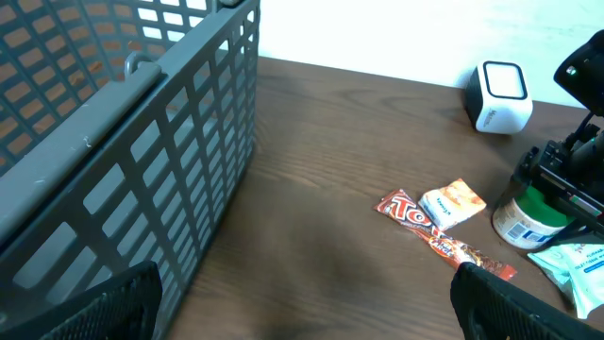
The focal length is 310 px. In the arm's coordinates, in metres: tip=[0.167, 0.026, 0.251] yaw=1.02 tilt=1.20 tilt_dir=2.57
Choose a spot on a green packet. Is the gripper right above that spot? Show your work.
Green packet: at (571, 263)
Going straight down, the gripper lands: below the image
Error right in the image ≈ 0.340 m
Error up in the image ≈ 0.128 m
Image right, in the arm's axes = (cos(yaw), sin(yaw)) = (cos(1.02), sin(1.02)) = (0.523, 0.852)
Image up, in the arm's axes = (-sin(yaw), cos(yaw)) = (-0.852, 0.523)
Move = error right × image right + error up × image up = 0.340 × (0.523, 0.852) + 0.128 × (-0.852, 0.523) = (0.069, 0.357) m
Goal = tip + move = (0.167, 0.026) + (0.069, 0.357) = (0.236, 0.383) m
Length of the move = √(0.069² + 0.357²) = 0.364 m
Lined up (within 0.02 m)? 0.364 ≥ 0.02, so no
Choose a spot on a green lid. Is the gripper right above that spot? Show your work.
Green lid: at (533, 206)
Going straight down, the gripper lands: below the image
Error right in the image ≈ 0.282 m
Error up in the image ≈ 0.172 m
Image right, in the arm's axes = (cos(yaw), sin(yaw)) = (cos(1.02), sin(1.02)) = (0.523, 0.852)
Image up, in the arm's axes = (-sin(yaw), cos(yaw)) = (-0.852, 0.523)
Move = error right × image right + error up × image up = 0.282 × (0.523, 0.852) + 0.172 × (-0.852, 0.523) = (0.001, 0.330) m
Goal = tip + move = (0.167, 0.026) + (0.001, 0.330) = (0.168, 0.356) m
Length of the move = √(0.001² + 0.330²) = 0.330 m
Lined up (within 0.02 m)? 0.330 ≥ 0.02, so no
